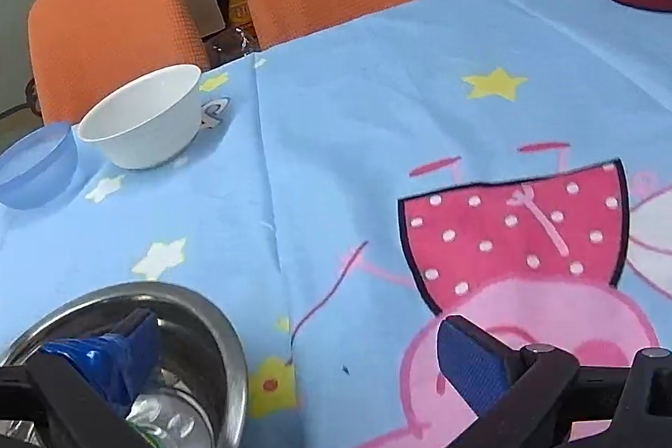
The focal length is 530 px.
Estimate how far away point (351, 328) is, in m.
0.223
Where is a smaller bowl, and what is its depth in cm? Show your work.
Location: (168, 118)
Endpoints: (98, 146), (197, 96)
Size in pixels = sqrt((197 - 98)^2 + (146 - 96)^2) = 111 px
Physical size: about 8.4 cm
Distance from the camera = focal length * physical size / size in pixels = 530 * 8.4 / 111 = 40.1 cm
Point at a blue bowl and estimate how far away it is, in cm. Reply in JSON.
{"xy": [35, 169], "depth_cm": 39.4}
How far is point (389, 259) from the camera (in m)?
0.250
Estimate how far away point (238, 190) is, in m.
0.341
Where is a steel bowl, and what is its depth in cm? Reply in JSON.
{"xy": [204, 378], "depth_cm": 20.0}
